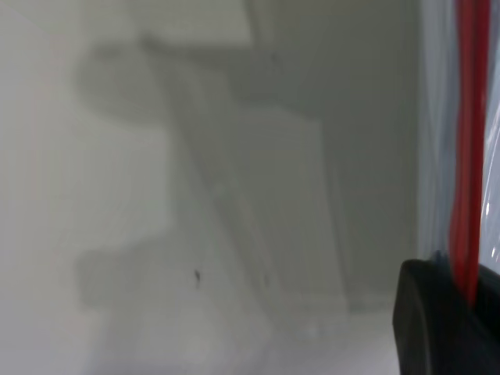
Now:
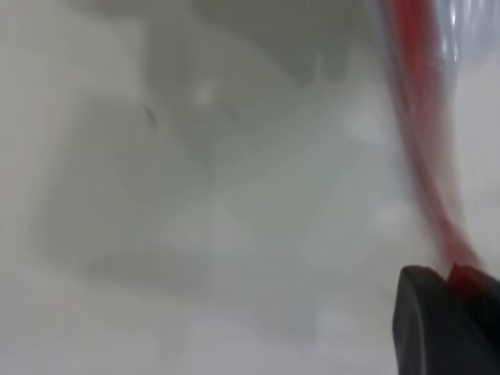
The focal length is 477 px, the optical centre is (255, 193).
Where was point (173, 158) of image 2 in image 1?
[206, 299]
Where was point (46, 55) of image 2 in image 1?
[112, 206]
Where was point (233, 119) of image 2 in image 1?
[263, 267]
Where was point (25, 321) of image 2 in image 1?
out of view
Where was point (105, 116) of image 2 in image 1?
[153, 258]
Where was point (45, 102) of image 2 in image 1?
[103, 244]
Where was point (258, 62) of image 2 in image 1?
[290, 222]
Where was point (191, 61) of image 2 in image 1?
[233, 217]
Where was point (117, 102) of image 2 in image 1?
[165, 248]
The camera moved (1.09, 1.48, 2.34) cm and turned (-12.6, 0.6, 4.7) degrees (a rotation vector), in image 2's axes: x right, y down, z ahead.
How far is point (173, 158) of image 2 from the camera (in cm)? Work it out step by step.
Match in image 1: (206, 299)
Lens distortion: small
Without the rotation = (206, 299) rotated by (12.6, -0.6, -4.7) degrees = (207, 196)
Disparity in y = 196 - 158 = 38 px
Pixels from centre = 196 - 193 = 3 px
Depth = (focal length * move down - pixels from centre * move ahead) / disparity = (477 * 1.48 - 3 * 2.34) / 38 = (705.96 - 7.02) / 38 = 698.94 / 38 = 18.4 cm
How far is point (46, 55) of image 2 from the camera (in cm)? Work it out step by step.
Match in image 1: (112, 206)
Lens distortion: small
Without the rotation = (112, 206) rotated by (12.6, -0.6, -4.7) degrees = (101, 112)
Disparity in y = 112 - 55 = 57 px
Pixels from centre = 112 - 193 = -81 px
Depth = (focal length * move down - pixels from centre * move ahead) / disparity = (477 * 1.48 - (-81) * 2.34) / 57 = (705.96 - (-189.54)) / 57 = 895.5 / 57 = 15.7 cm
